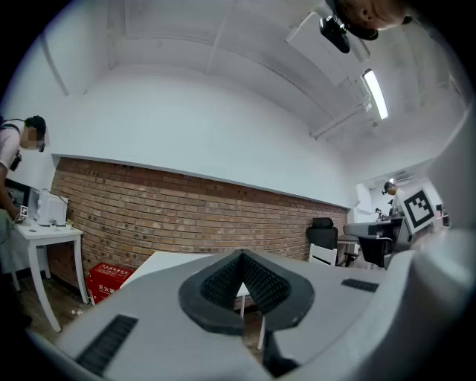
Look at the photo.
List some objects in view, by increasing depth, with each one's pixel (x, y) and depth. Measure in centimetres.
1. white chair: [317, 254]; 83.1 cm
2. black office chair: [322, 233]; 134.9 cm

